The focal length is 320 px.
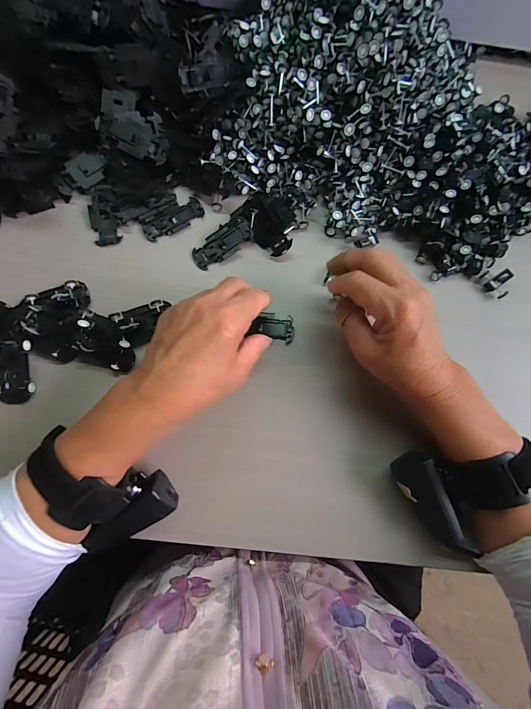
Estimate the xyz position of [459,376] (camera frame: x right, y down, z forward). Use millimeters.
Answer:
(152, 17, 252)

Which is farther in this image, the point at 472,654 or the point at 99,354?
the point at 472,654

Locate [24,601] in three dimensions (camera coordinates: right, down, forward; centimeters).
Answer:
(-16.3, 16.7, 21.8)

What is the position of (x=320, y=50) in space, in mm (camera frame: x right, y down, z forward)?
(50, -273, 289)

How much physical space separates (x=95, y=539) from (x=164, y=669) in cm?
10.7

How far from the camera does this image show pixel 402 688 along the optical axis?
185 millimetres

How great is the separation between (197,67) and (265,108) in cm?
7.6

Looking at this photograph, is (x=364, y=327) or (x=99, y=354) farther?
(x=99, y=354)

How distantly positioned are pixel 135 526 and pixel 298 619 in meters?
0.139

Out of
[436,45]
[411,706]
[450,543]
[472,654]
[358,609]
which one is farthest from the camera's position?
[472,654]

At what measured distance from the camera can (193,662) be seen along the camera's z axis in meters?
0.186

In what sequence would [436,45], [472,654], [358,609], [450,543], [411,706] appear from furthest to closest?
[472,654], [436,45], [450,543], [358,609], [411,706]

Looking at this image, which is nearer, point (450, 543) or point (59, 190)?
point (450, 543)

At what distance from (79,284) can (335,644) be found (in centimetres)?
35.5

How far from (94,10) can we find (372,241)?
0.333 m

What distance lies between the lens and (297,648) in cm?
20.1

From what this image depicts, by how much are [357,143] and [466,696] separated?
1.371 ft

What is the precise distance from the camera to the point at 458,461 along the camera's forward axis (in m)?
0.258

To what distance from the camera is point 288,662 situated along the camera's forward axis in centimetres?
19.5

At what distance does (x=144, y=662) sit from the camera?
0.600 feet

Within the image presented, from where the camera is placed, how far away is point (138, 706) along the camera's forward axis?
16.5cm

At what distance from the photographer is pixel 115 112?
310 mm

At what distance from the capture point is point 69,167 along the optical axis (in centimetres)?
32.4
